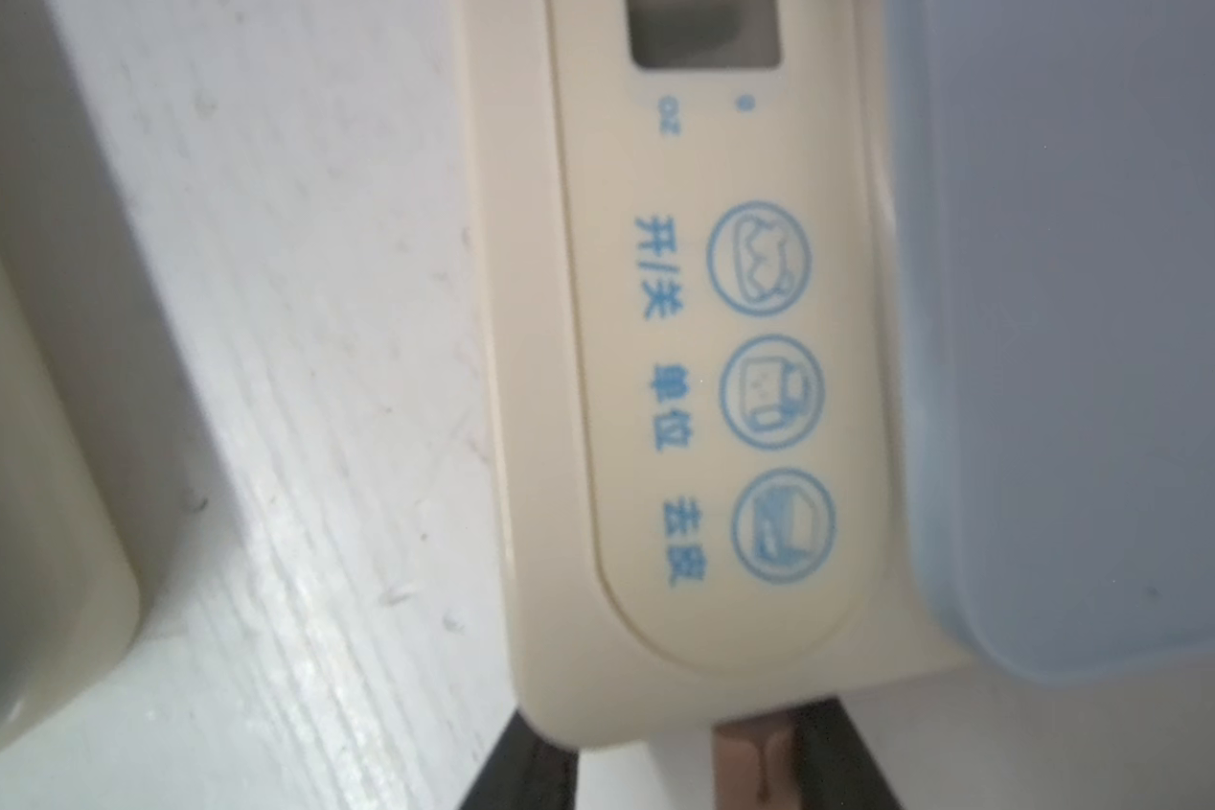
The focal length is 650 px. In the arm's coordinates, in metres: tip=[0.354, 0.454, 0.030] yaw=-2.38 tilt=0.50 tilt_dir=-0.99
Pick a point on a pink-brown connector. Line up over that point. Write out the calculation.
Pink-brown connector: pixel (756, 788)
Going straight down, the gripper lands at: (675, 690)
Gap right in the image ≈ 0.007 m
Gap up in the image ≈ -0.001 m
Image right, in the arm's axes = (cos(yaw), sin(yaw)) = (cos(-2.38), sin(-2.38)) = (-0.724, -0.690)
Image up, in the arm's axes = (-sin(yaw), cos(yaw)) = (0.690, -0.724)
Move = gap right · image right + gap up · image up = 0.007 · (-0.724, -0.690) + (-0.001) · (0.690, -0.724) = (-0.006, -0.004) m
New position = tip + move = (0.354, 0.454) + (-0.006, -0.004) = (0.348, 0.450) m
Distance to move = √((-0.006)² + (-0.004)²) = 0.007 m
Lined up before moving (within 0.02 m)? 0.007 < 0.02, so yes
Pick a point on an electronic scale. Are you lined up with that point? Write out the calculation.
Electronic scale: pixel (741, 398)
Going straight down, the gripper lands at: (675, 690)
Gap right in the image ≈ 0.004 m
Gap up in the image ≈ 0.042 m
Image right, in the arm's axes = (cos(yaw), sin(yaw)) = (cos(-2.38), sin(-2.38)) = (-0.724, -0.690)
Image up, in the arm's axes = (-sin(yaw), cos(yaw)) = (0.690, -0.724)
Move = gap right · image right + gap up · image up = 0.004 · (-0.724, -0.690) + 0.042 · (0.690, -0.724) = (0.026, -0.033) m
New position = tip + move = (0.354, 0.454) + (0.026, -0.033) = (0.380, 0.421) m
Distance to move = √(0.026² + (-0.033)²) = 0.042 m
Lined up (within 0.02 m)? 0.042 ≥ 0.02, so no
